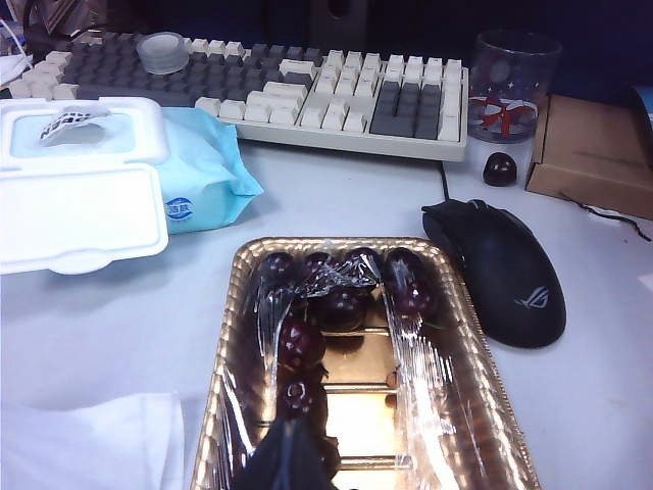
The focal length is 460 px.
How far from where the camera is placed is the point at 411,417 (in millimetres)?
216

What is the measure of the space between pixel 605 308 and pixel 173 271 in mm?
281

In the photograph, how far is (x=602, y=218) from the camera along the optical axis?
383mm

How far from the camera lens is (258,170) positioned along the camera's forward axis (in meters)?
0.41

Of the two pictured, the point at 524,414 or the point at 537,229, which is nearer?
the point at 524,414

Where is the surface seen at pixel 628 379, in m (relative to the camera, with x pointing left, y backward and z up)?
(-0.164, -0.258, -0.075)

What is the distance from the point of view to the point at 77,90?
445mm

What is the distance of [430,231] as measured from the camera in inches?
13.24

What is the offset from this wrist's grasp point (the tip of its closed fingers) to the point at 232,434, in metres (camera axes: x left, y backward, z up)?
(0.034, -0.106, -0.045)

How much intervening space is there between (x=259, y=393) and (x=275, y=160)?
0.831ft

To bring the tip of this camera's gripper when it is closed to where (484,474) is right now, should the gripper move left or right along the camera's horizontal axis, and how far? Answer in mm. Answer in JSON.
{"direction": "right", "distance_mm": 72}

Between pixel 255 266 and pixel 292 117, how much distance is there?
0.19m

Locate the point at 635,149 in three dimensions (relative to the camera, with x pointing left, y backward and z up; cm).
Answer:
(-27.8, -42.7, 8.6)

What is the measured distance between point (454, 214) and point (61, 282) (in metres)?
0.26

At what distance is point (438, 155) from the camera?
40.2 centimetres

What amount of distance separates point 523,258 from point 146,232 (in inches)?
9.07

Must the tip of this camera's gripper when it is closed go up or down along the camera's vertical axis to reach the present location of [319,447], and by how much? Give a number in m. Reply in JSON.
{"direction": "down", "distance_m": 0.050}

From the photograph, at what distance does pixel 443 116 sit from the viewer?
41.9cm

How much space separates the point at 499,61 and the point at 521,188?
13.4 centimetres

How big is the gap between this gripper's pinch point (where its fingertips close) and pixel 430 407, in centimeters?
13.9

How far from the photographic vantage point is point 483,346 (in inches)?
9.26

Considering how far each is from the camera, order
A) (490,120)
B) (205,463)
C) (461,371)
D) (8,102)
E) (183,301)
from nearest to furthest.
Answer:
(205,463), (461,371), (183,301), (8,102), (490,120)

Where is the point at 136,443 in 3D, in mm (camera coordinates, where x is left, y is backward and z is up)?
(89, -211, -90)

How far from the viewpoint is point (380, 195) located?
0.39 meters

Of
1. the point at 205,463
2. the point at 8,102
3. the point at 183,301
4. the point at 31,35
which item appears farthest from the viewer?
the point at 31,35

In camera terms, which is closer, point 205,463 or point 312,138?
point 205,463

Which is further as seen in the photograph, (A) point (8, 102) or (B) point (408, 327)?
(A) point (8, 102)
